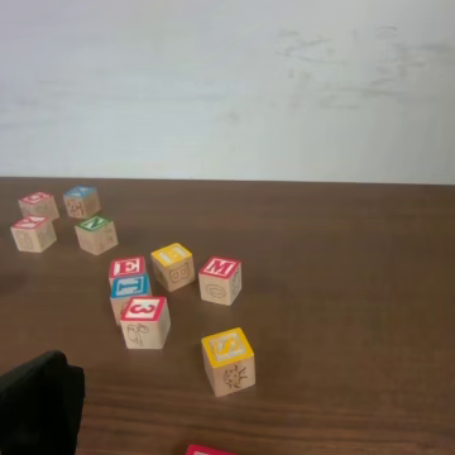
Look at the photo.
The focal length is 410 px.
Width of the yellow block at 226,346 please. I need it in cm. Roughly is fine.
It measures about 3 centimeters.
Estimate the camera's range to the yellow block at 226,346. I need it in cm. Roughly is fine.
The yellow block at 226,346 sits about 29 centimeters away.
